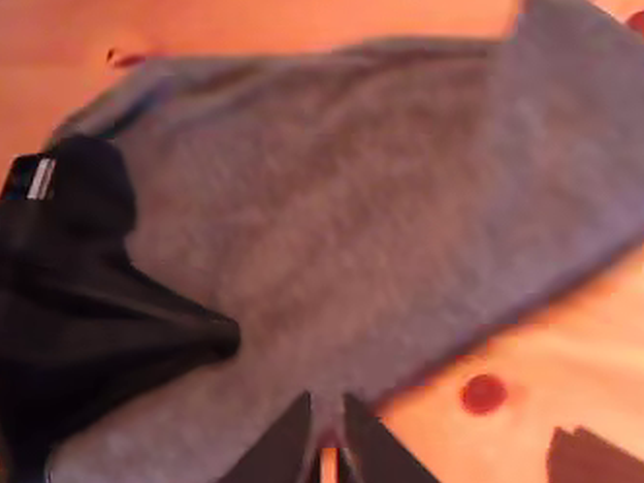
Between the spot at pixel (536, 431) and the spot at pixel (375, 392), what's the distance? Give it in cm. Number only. 5.4
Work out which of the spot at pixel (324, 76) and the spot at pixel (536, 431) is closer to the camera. spot at pixel (536, 431)
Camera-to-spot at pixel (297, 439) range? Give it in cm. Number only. 11.1
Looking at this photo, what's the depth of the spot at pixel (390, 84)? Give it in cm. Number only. 31.3
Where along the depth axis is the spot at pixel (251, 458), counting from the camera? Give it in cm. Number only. 10.7
